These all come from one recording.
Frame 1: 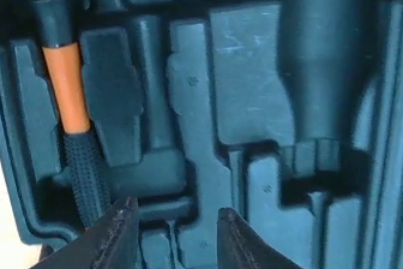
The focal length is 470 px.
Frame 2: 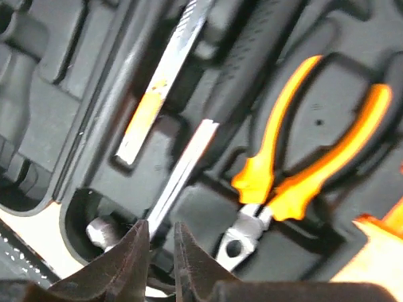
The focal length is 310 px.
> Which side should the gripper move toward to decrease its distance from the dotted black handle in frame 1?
left
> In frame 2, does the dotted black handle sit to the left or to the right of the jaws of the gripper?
right
